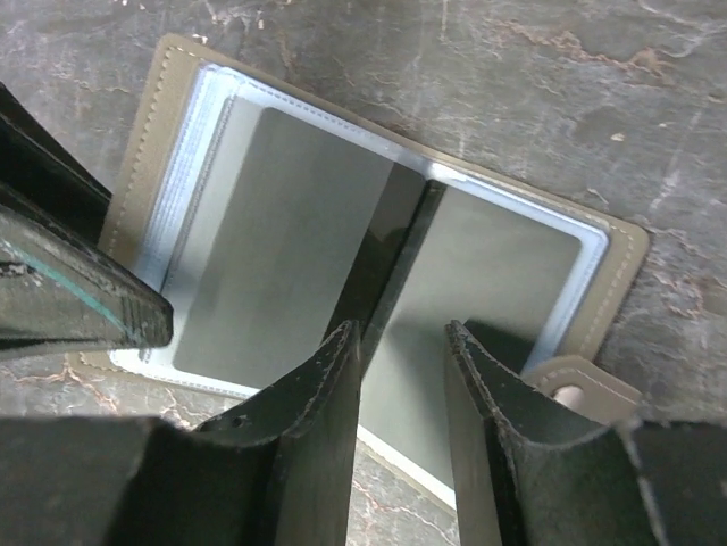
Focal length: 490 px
<question>Of the spot at pixel (158,92) and the spot at pixel (310,480), which is a longer way from the camera? Tell me briefly.</question>
<answer>It would be the spot at pixel (158,92).</answer>
<question>Report the depth value at the spot at pixel (327,198). Roughly is fine. Tell me briefly.</question>
<answer>It's about 15 centimetres away.</answer>
<question>Give me the depth of the spot at pixel (725,148). Roughly is fine. Tell me briefly.</question>
<answer>Depth: 12 centimetres.</answer>
<question>Tell me how far into the scene the spot at pixel (534,354) sits, measured from the camera. Roughly is fine. Tell me briefly.</question>
<answer>Close to 14 centimetres.</answer>
